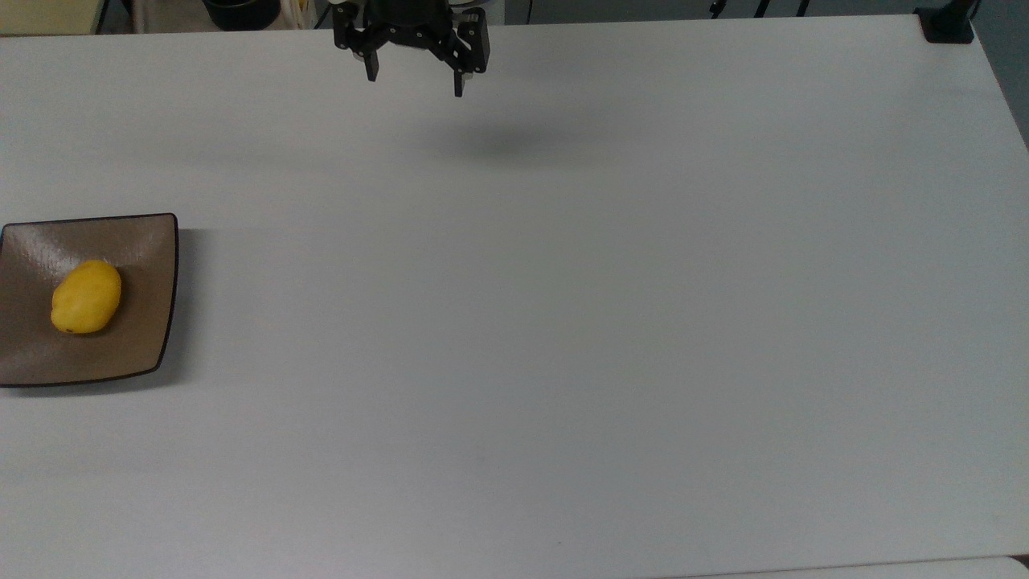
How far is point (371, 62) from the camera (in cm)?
73.9
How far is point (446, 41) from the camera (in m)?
0.705
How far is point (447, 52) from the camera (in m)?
0.696
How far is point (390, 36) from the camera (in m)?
0.681
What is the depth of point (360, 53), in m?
0.718
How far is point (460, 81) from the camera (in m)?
0.740
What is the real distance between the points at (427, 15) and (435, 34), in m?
0.041
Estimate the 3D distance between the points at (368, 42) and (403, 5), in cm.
8.9
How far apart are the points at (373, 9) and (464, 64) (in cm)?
11.0
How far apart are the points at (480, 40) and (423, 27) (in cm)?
5.5
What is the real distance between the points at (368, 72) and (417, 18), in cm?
13.0
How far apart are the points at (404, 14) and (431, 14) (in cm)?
2.5
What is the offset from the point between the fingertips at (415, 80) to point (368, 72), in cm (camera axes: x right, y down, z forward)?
-4.6, -0.4, -1.6
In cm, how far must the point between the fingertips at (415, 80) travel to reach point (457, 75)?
5.9
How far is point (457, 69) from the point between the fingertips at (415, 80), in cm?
6.7
